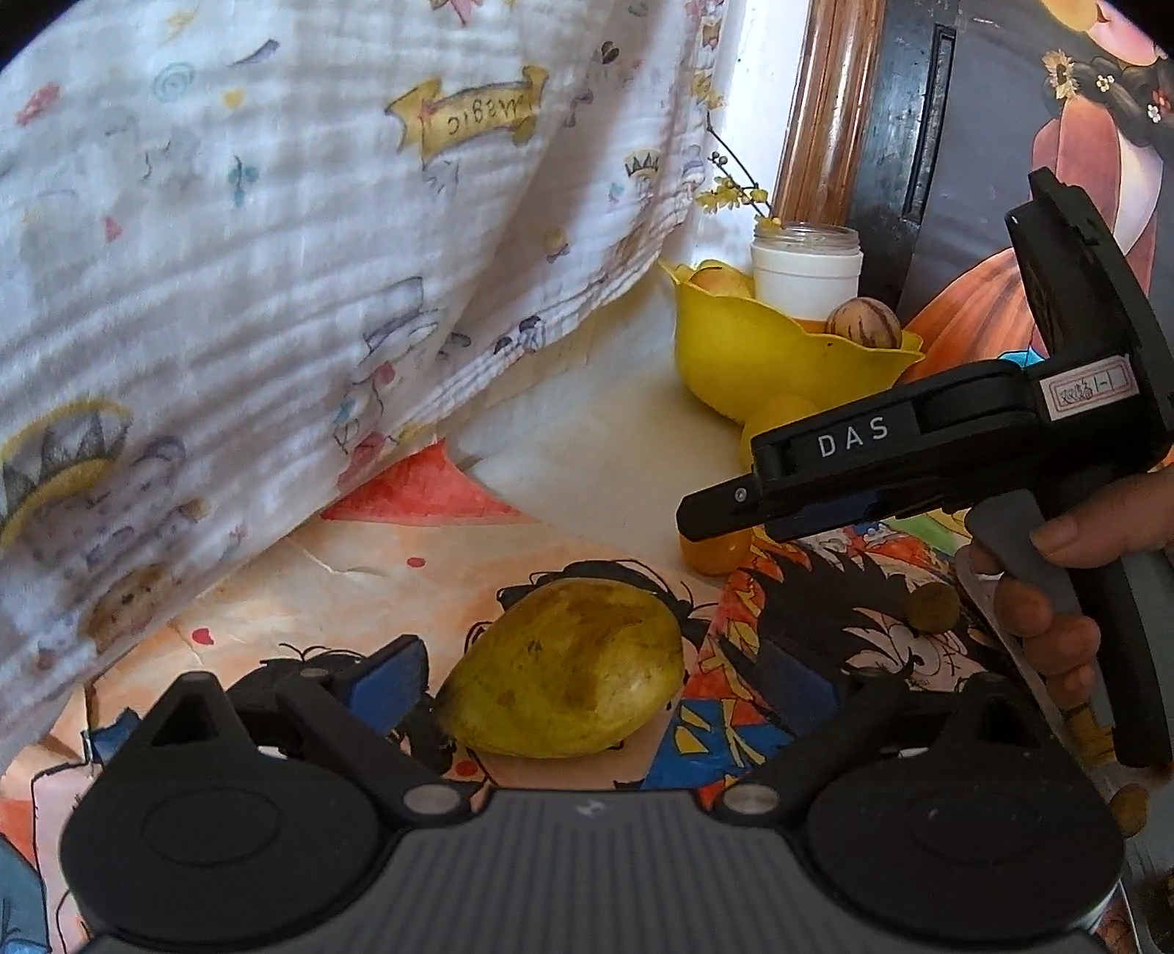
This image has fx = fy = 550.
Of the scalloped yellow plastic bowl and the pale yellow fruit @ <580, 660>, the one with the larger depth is the scalloped yellow plastic bowl.
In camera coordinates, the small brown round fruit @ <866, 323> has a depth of twelve inches.
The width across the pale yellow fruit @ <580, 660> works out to two inches.
